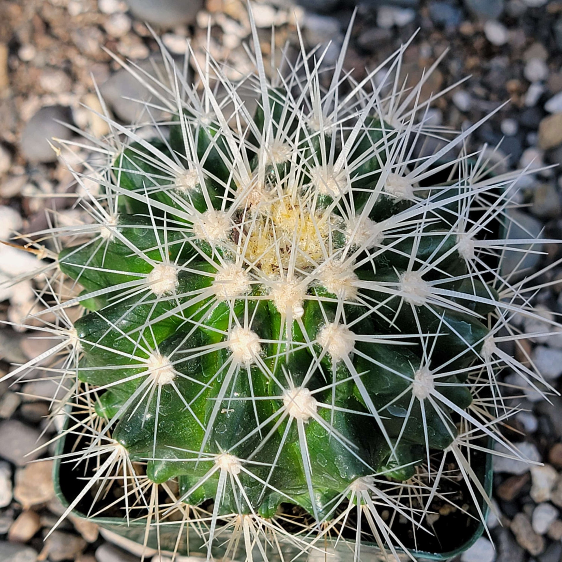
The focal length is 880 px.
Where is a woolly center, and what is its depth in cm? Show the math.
Position in the image: (285, 236)
Opposite edges: (239, 244), (331, 227)
Size in the image = √((331 - 239)² + (244 - 227)²) = 94 px
Real size ≈ 1.9 cm
Depth = focal length · real size / size in the image = 880 · 1.9 / 94 = 17.8 cm
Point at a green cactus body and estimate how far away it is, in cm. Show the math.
Position in the image: (275, 314)
Opposite edges: (117, 219), (454, 425)
Size in the image = √((454 - 117)² + (425 - 219)²) = 395 px
Real size ≈ 7.7 cm
Depth = focal length · real size / size in the image = 880 · 7.7 / 395 = 17.2 cm
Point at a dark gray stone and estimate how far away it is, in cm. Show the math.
Position in the image: (45, 132)
Opposite edges: (27, 158), (64, 105)
Size in the image = √((64 - 27)² + (158 - 105)²) = 65 px
Real size ≈ 2.1 cm
Depth = focal length · real size / size in the image = 880 · 2.1 / 65 = 28.4 cm
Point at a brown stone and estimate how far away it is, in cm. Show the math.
Position in the image: (34, 484)
Opposite edges: (23, 507), (47, 460)
Size in the image = √((47 - 23)² + (507 - 460)²) = 53 px
Real size ≈ 1.5 cm
Depth = focal length · real size / size in the image = 880 · 1.5 / 53 = 24.9 cm
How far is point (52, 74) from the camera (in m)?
0.292
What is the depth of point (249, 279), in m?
0.168
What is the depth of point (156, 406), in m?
0.169
